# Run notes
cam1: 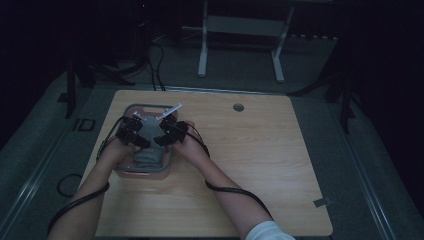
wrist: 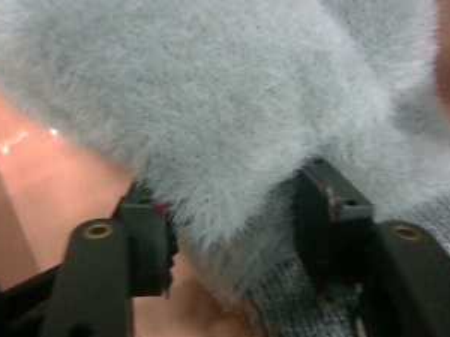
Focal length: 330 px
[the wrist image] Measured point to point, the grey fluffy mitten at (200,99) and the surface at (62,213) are 3 inches apart.
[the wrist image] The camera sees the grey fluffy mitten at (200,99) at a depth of 3 inches.
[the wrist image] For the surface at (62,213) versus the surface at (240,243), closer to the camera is the surface at (240,243).
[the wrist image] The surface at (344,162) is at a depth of 4 inches.
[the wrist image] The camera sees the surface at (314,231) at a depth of 3 inches.
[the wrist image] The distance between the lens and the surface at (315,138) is 3 inches.
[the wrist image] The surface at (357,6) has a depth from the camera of 4 inches.
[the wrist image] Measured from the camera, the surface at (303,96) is 3 inches away.
